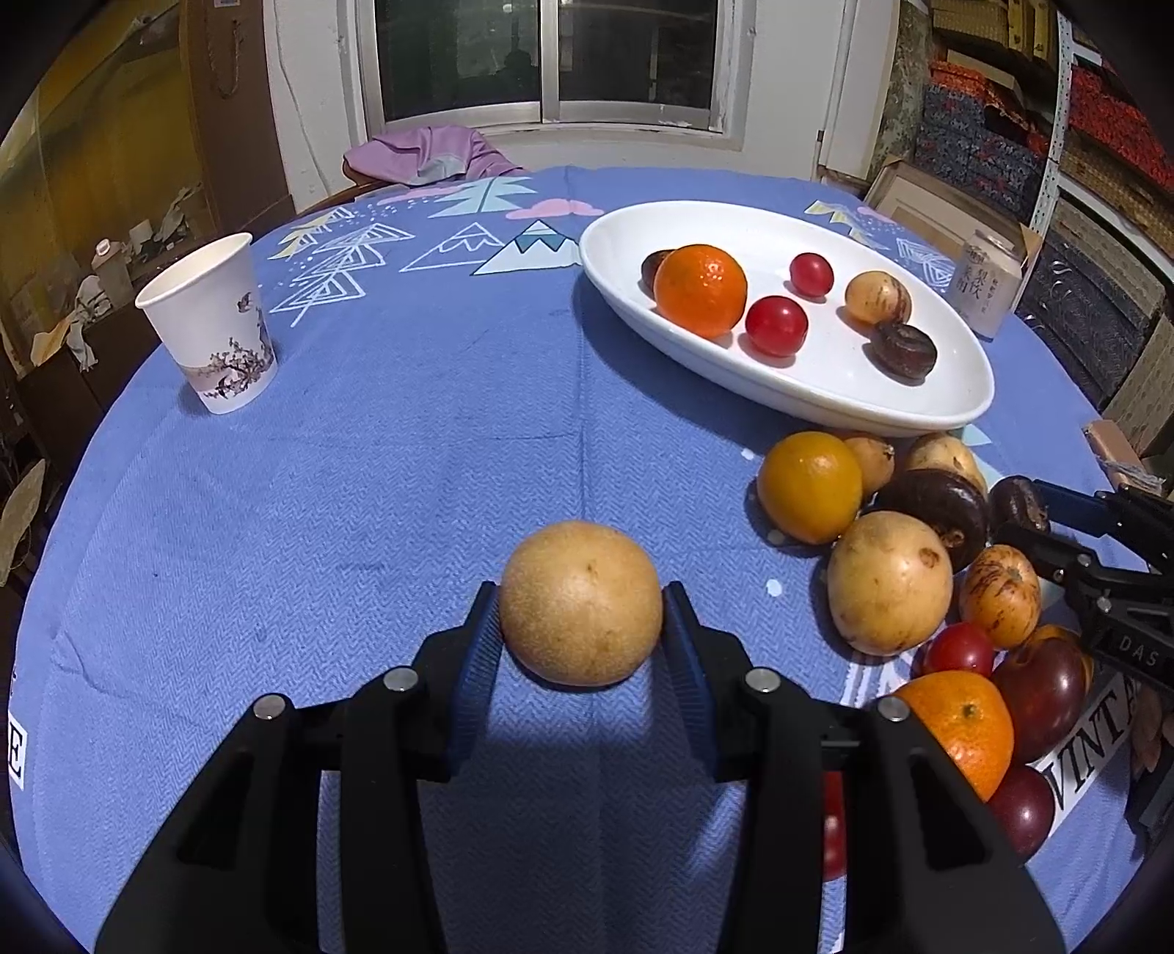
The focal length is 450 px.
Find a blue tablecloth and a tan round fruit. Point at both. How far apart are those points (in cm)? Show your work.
Blue tablecloth: pixel (367, 478), depth ≈ 16.4 cm
Tan round fruit: pixel (582, 604), depth ≈ 10.3 cm
Gap in the image plane ≈ 8.9 cm
Depth gap = 16.4 − 10.3 = 6.1 cm
Total distance = √(gap in the image plane² + depth gap²) = √(8.9² + 6.1²) = 10.8 cm
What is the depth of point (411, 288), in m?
0.27
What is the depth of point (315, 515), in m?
0.15
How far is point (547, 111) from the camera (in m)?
1.02
